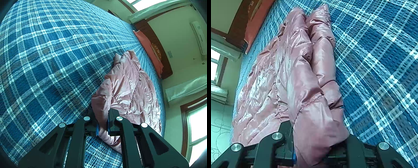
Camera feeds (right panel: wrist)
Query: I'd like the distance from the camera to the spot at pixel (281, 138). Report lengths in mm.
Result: The camera is 79 millimetres from the spot at pixel (281, 138).
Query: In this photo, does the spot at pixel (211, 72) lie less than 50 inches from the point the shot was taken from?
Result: No.
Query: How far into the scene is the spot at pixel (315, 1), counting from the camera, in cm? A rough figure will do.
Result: It's roughly 36 centimetres from the lens.
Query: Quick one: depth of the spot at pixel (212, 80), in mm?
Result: 2163 millimetres.
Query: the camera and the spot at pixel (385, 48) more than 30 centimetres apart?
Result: No.
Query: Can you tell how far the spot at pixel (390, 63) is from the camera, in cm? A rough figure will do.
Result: Somewhere near 15 centimetres.
